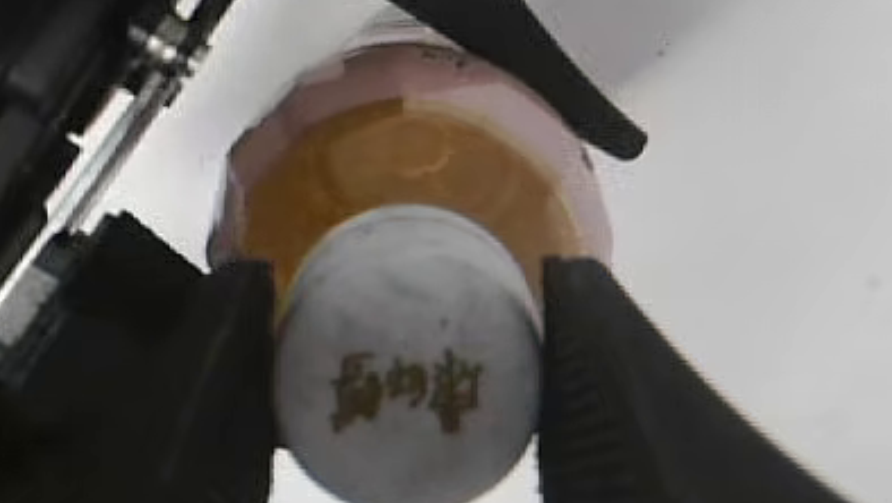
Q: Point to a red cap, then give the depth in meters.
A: The camera can't see the red cap from here.
